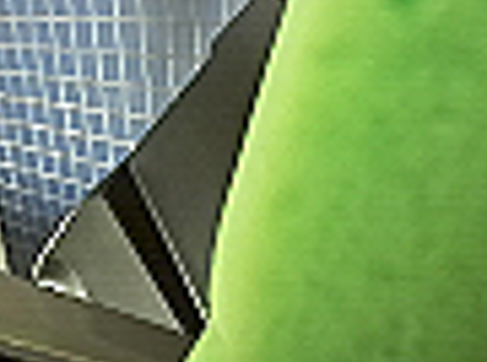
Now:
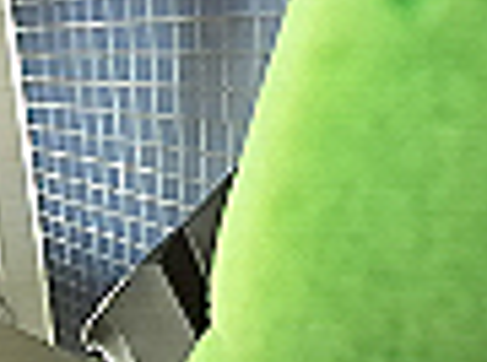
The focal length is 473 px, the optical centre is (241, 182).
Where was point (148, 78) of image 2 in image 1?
[87, 13]
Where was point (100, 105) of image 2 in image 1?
[39, 42]
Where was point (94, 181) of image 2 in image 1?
[37, 121]
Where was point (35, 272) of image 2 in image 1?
out of view
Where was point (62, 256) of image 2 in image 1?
[13, 202]
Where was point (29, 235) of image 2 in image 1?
out of view
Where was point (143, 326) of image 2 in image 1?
[92, 259]
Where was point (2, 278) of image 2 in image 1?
out of view
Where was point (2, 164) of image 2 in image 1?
out of view
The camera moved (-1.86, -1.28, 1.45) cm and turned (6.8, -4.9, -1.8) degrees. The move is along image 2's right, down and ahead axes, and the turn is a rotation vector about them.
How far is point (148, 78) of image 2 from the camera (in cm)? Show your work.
Same point in image 1: (87, 13)
Lens distortion: small
Corrected for the turn = (87, 13) rotated by (-6.8, 4.9, 1.8) degrees = (139, 73)
Shift in x = 139 − 148 = -9 px, too small to triangulate
Depth ≈ 82.5 cm
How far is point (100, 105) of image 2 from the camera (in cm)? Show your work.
Same point in image 1: (39, 42)
Lens distortion: small
Corrected for the turn = (39, 42) rotated by (-6.8, 4.9, 1.8) degrees = (93, 99)
Shift in x = 93 − 100 = -7 px, too small to triangulate
Depth ≈ 91.9 cm
